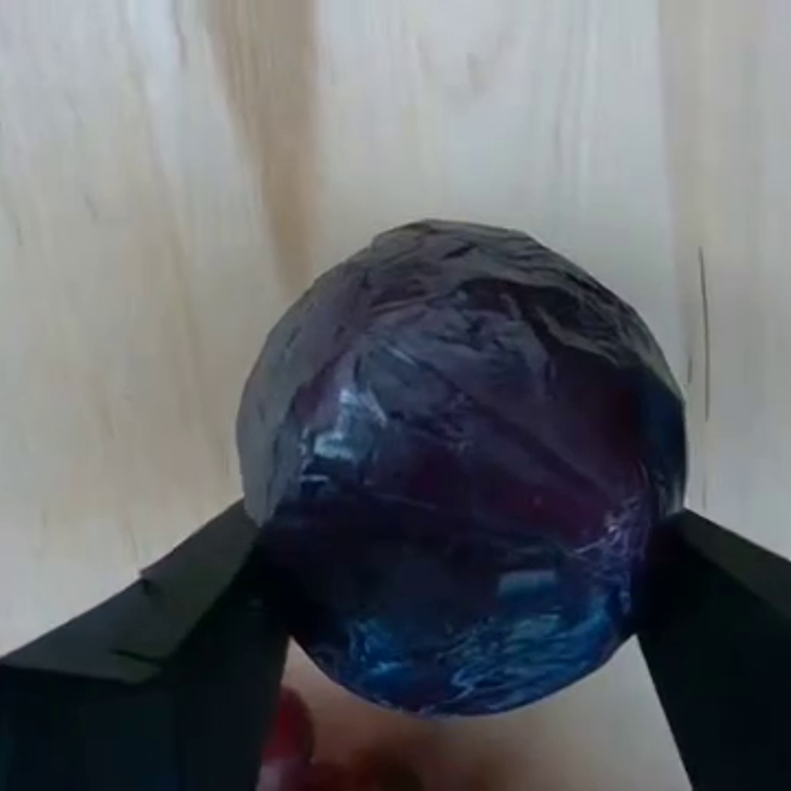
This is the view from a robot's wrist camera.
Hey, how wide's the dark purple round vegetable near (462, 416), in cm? 5.3 centimetres
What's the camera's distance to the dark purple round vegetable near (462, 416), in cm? 7.5 centimetres
